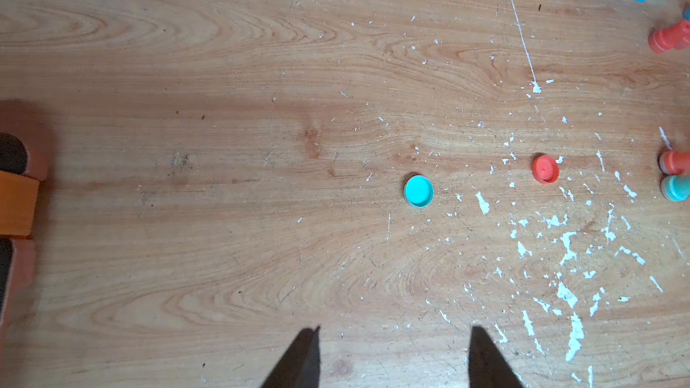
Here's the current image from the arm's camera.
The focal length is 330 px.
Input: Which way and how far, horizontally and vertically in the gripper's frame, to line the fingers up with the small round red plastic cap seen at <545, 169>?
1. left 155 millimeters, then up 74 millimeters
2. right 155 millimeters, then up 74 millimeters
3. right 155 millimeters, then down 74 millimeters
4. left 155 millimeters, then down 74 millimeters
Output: 3
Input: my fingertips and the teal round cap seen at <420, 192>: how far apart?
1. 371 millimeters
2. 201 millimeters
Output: 2
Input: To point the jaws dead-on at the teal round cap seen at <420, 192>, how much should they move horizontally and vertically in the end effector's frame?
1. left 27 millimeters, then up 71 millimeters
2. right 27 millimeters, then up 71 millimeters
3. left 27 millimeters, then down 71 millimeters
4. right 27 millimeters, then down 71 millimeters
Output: 4
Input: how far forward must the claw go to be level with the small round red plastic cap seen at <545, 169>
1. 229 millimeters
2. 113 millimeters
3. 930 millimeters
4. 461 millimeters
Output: 1
